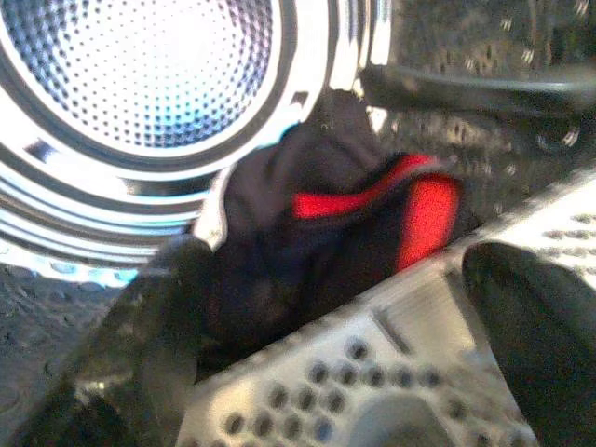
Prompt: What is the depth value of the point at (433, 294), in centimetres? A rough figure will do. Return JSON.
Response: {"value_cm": 10}

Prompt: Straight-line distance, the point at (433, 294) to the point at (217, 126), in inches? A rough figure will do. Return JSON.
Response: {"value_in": 19}

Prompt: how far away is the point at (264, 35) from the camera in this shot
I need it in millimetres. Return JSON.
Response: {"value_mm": 520}

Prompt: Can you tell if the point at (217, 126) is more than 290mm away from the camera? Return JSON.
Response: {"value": true}

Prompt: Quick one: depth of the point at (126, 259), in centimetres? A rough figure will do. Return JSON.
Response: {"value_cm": 43}

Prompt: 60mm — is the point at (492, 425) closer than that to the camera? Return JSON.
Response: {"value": false}

